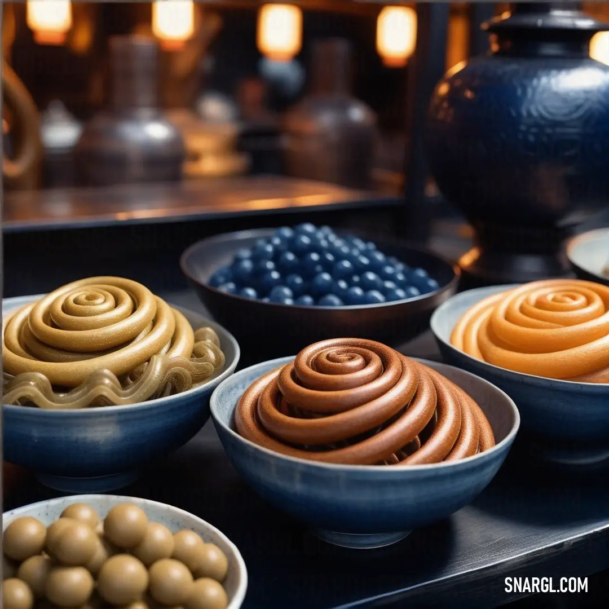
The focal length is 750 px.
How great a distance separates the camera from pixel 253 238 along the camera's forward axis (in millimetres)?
975

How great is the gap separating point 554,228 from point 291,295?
16.1 inches

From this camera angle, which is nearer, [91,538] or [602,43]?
[91,538]

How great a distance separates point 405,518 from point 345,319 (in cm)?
27

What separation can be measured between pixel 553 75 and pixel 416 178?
0.35 m

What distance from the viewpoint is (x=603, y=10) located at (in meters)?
3.33

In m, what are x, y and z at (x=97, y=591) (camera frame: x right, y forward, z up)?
(-0.11, 0.39, -0.15)

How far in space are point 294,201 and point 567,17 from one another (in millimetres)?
464

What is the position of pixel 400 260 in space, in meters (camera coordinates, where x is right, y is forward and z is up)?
(0.12, 0.95, 0.05)

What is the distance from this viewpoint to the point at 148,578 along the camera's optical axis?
391 millimetres

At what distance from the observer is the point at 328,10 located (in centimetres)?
364

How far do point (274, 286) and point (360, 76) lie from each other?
3607mm

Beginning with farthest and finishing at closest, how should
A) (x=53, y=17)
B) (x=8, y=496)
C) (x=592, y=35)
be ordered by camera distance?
(x=53, y=17) > (x=592, y=35) > (x=8, y=496)

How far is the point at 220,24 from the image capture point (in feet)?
11.8

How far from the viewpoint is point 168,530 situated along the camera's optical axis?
420 millimetres

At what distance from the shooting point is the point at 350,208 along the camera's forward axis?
119 cm

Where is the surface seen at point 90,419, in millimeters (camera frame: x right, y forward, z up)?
(-139, 490, -75)

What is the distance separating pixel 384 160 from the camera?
348 cm

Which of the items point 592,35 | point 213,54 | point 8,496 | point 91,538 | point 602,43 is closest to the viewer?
point 91,538

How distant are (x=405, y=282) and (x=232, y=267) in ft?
0.62

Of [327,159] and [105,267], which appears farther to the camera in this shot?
[327,159]

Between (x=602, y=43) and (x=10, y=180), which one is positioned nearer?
(x=10, y=180)

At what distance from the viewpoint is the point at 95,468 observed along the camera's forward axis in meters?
0.51
